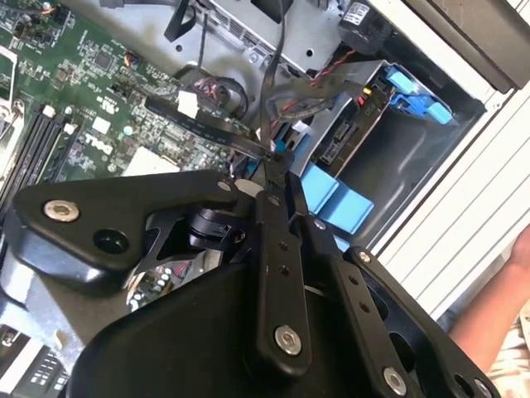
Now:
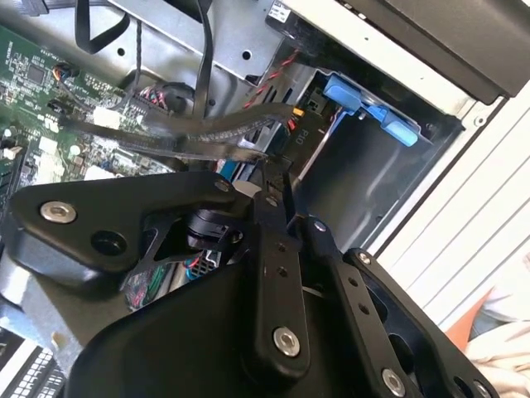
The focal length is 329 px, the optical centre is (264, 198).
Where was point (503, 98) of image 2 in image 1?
[513, 89]
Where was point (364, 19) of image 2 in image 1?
[427, 24]
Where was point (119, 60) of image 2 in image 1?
[176, 55]
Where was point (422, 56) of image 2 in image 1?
[462, 54]
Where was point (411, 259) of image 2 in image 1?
[407, 253]
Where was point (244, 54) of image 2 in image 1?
[308, 52]
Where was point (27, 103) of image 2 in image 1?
[90, 85]
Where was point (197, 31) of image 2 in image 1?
[273, 30]
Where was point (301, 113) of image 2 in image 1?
[369, 92]
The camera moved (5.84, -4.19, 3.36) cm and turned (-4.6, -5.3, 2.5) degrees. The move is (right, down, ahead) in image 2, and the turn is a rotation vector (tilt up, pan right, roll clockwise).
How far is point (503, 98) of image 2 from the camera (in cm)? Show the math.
In image 1: (513, 89)
Lens distortion: small
With the camera's turn undone = (513, 89) rotated by (4.6, 5.3, -2.5) degrees = (568, 36)
Parallax in x = 568 - 503 = 65 px
Pixels from centre = 568 - 264 = 304 px
Depth = (focal length * move right - pixels from centre * move ahead) / parallax = (329 * 5.84 - 304 * 3.36) / 65 = (1921.36 - 1021.44) / 65 = 899.92 / 65 = 13.8 cm
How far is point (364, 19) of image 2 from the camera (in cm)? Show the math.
In image 1: (427, 24)
Lens distortion: small
With the camera's turn undone = (427, 24) rotated by (4.6, 5.3, -2.5) degrees = (467, -31)
Parallax in x = 467 - 364 = 103 px
Pixels from centre = 467 - 264 = 203 px
Depth = (focal length * move right - pixels from centre * move ahead) / parallax = (329 * 5.84 - 203 * 3.36) / 103 = (1921.36 - 682.08) / 103 = 1239.28 / 103 = 12.0 cm
